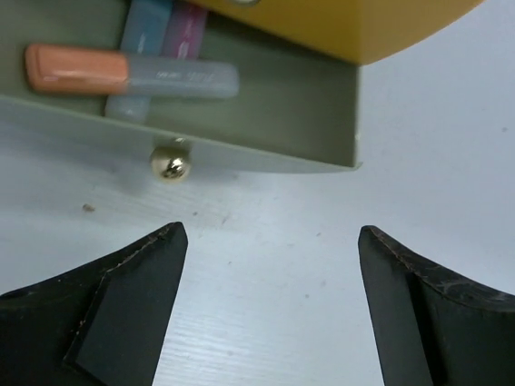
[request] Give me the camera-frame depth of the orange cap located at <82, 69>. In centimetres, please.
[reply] The depth is 18.8 centimetres.
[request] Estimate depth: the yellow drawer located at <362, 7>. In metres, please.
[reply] Maybe 0.171 metres.
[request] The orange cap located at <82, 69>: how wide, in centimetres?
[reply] Just about 2.4 centimetres.
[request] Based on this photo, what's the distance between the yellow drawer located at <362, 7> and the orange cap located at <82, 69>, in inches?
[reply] approx 5.8 inches
